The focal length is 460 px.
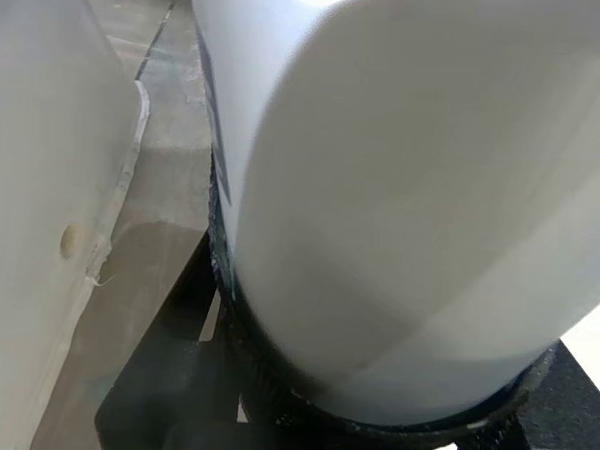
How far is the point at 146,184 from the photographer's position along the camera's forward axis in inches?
11.65

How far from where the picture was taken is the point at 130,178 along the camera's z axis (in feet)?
0.960

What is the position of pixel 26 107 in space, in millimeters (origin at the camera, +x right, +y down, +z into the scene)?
(-109, -47, 182)

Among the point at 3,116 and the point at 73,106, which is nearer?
the point at 3,116

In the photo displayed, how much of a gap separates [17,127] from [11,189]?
2.4 centimetres

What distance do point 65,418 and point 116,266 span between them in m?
0.084

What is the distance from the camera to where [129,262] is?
27.1 centimetres

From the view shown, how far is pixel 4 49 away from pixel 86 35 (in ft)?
0.211

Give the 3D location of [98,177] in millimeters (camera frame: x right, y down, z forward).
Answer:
(-113, -26, 257)

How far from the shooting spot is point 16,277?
19.3 cm

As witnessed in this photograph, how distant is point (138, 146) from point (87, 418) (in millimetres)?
167

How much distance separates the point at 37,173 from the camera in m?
0.197

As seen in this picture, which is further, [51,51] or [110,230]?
[110,230]

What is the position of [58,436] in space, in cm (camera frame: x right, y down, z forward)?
(-12.2, 10.7, 22.7)

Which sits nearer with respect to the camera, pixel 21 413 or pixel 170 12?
pixel 21 413

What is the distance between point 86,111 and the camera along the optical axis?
234mm

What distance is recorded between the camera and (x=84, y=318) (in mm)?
252

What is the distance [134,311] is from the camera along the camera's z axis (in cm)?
25.9

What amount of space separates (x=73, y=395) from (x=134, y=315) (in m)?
0.050

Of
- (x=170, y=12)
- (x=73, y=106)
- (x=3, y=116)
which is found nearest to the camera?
(x=3, y=116)

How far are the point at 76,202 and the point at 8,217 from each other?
5.5cm

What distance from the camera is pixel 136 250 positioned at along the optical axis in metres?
0.275

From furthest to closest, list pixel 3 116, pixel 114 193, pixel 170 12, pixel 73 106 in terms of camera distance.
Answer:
pixel 170 12, pixel 114 193, pixel 73 106, pixel 3 116
